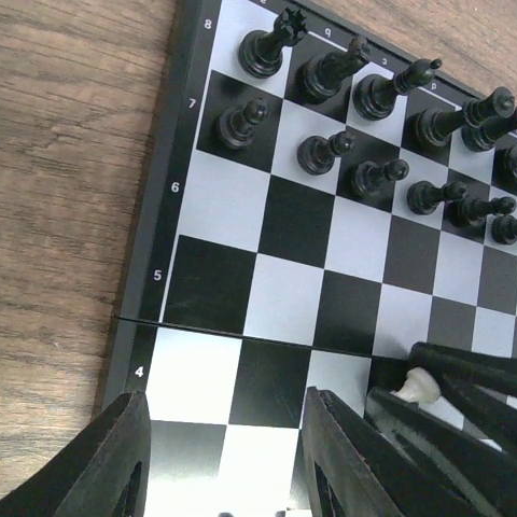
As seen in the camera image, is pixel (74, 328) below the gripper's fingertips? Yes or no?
no
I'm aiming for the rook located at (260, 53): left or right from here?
right
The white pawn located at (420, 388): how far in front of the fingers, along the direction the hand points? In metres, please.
0.069 m
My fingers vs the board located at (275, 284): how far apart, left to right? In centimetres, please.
right: 1.9 cm
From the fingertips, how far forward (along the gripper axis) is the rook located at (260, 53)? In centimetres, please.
10.3 cm
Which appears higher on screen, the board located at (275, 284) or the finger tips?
the board located at (275, 284)
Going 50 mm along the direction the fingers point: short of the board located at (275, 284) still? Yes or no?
yes
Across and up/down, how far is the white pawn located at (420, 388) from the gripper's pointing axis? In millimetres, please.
right: 83 mm, down: 53 mm
